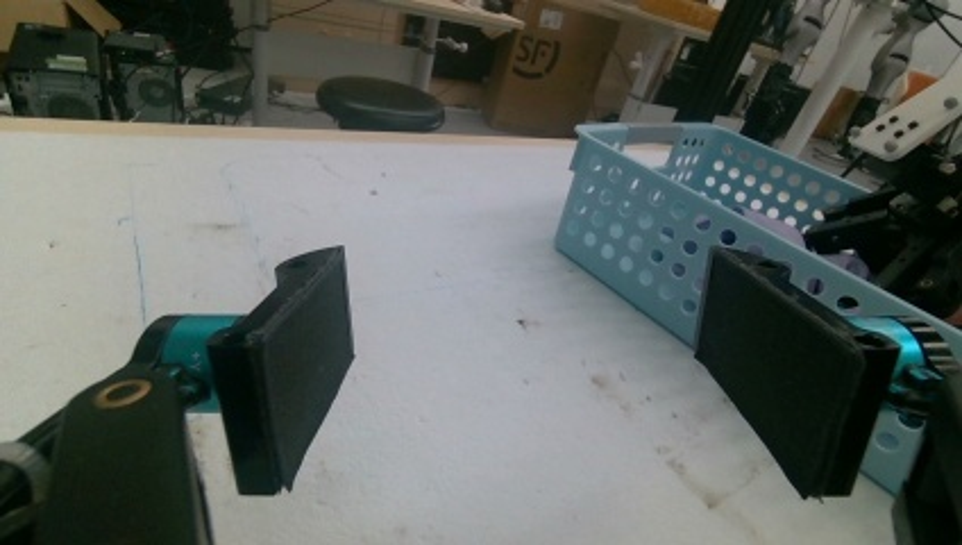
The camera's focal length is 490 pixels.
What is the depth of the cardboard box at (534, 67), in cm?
263.7
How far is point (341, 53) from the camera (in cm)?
172.6
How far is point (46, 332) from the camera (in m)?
0.19
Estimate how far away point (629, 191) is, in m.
0.29
